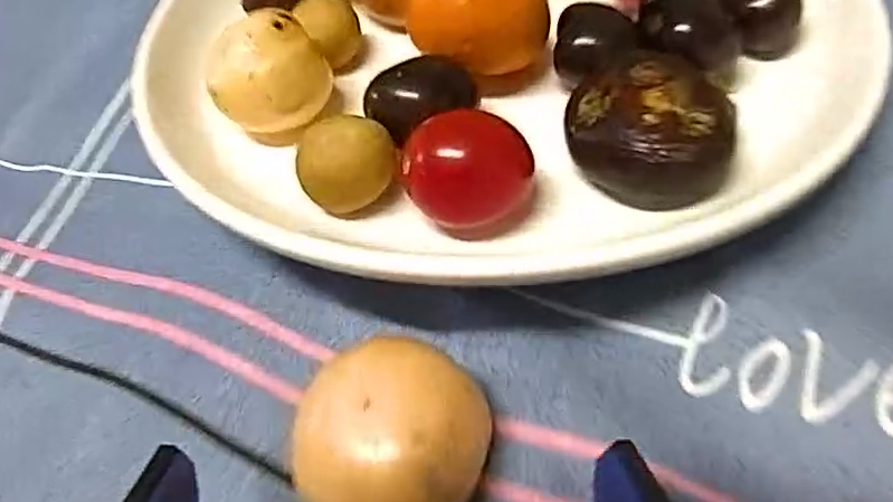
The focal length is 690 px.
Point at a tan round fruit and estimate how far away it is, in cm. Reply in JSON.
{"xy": [391, 438], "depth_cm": 13.2}
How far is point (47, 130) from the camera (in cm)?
27.0
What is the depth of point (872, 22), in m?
0.162
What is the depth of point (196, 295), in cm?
19.8
